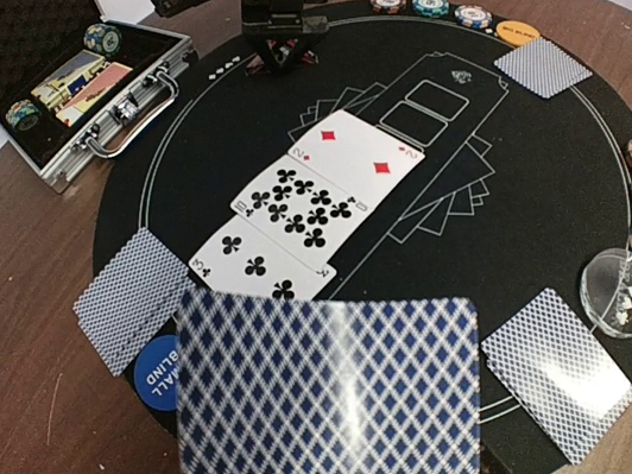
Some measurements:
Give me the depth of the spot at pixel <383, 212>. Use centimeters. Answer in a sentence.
That's 26.3 centimeters.
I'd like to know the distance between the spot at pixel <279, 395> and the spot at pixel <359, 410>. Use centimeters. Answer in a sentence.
My estimate is 1.4 centimeters.
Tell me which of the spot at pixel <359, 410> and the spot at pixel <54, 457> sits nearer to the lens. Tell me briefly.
Should be the spot at pixel <359, 410>.
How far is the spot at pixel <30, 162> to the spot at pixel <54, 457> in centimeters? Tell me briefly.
About 26.9 centimeters.
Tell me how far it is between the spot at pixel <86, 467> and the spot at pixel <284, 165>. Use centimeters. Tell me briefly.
approx 26.0 centimeters
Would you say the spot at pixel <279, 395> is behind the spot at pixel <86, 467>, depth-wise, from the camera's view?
No.
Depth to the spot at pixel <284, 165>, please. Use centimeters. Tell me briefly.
29.5 centimeters from the camera.
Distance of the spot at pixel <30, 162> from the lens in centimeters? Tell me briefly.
Depth: 32.2 centimeters.
